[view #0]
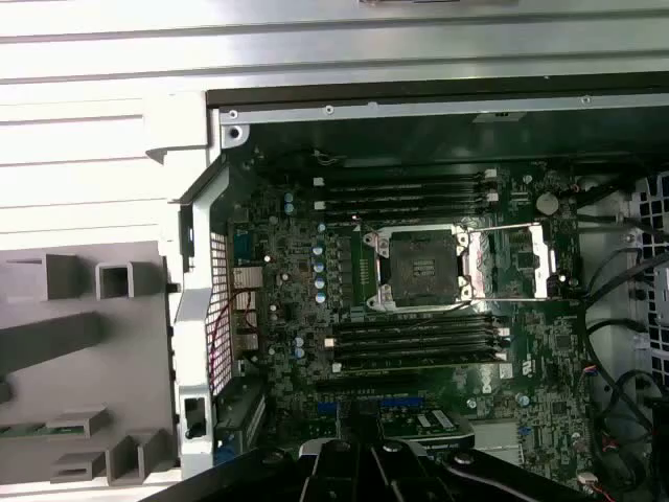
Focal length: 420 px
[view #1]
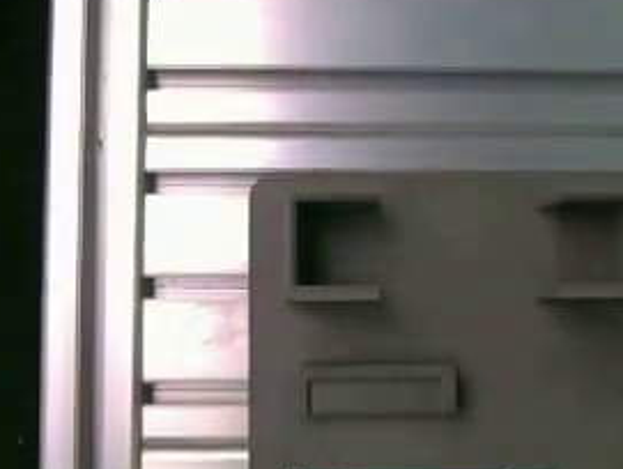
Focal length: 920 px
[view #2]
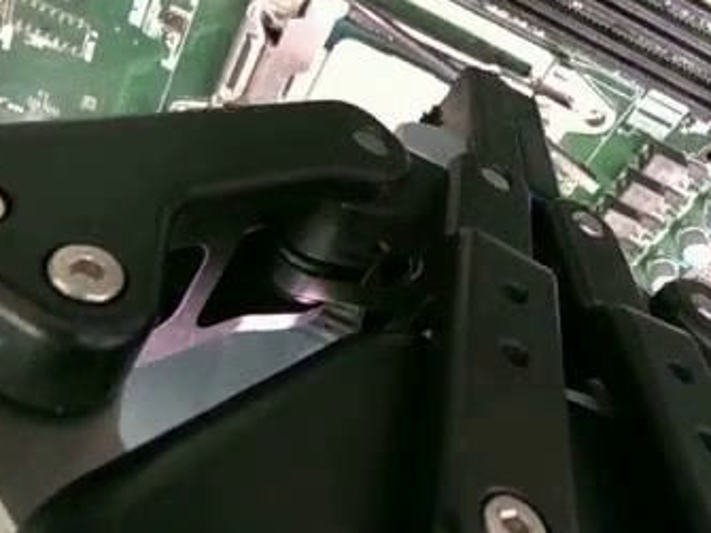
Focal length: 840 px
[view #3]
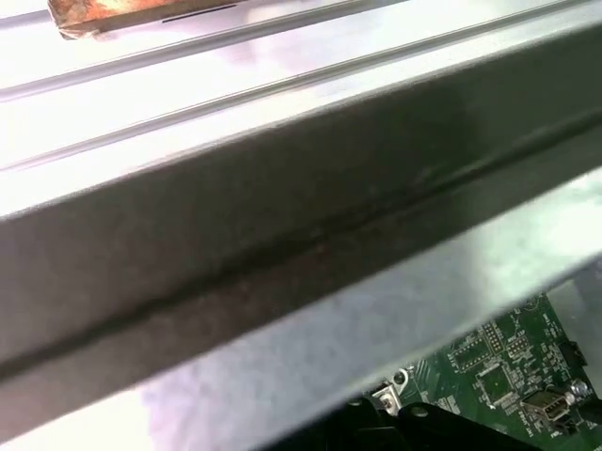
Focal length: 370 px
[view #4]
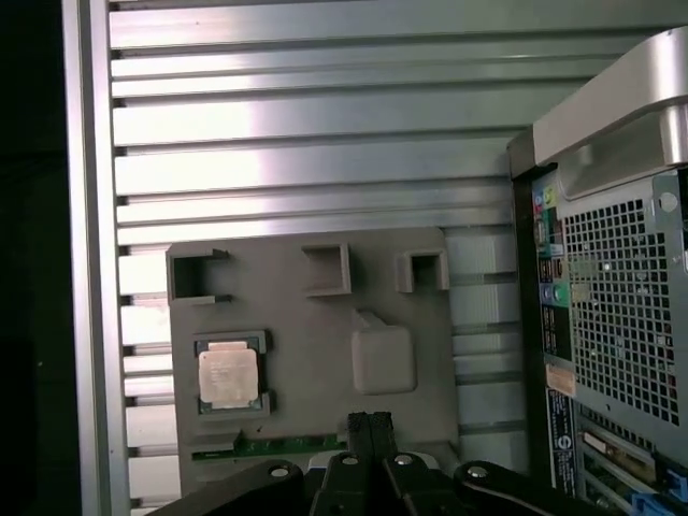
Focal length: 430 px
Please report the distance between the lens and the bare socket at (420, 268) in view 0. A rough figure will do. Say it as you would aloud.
thirty-six centimetres
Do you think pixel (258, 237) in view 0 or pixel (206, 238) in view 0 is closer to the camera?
pixel (206, 238) in view 0
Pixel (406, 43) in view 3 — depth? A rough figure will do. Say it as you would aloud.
twenty-four centimetres
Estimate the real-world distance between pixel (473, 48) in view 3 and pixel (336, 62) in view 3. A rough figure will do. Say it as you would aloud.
ten centimetres
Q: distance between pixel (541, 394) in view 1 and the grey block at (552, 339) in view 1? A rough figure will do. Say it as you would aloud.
two centimetres
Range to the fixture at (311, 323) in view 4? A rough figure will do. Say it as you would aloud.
thirty-three centimetres
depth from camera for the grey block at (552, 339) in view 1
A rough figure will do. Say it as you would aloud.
thirty-four centimetres
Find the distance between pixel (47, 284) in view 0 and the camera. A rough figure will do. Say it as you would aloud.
thirty-three centimetres
